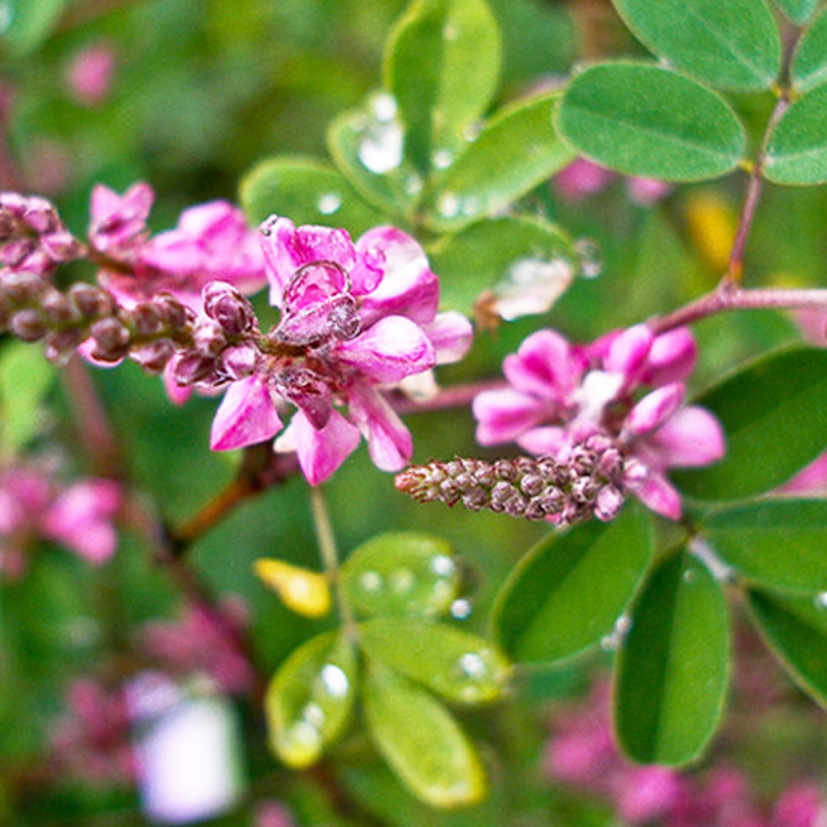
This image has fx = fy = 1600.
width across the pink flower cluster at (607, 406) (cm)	1.9
